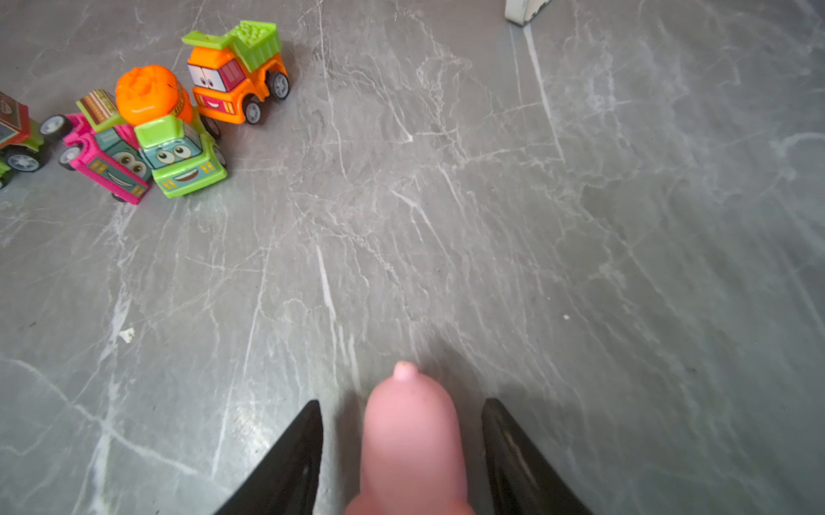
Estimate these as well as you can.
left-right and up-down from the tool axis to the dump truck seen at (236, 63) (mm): 75 left / 99 up
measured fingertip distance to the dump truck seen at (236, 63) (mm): 158
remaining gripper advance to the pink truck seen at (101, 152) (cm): 7.6
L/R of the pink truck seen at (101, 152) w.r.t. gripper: left
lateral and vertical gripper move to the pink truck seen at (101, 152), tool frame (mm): 135 left / 64 up
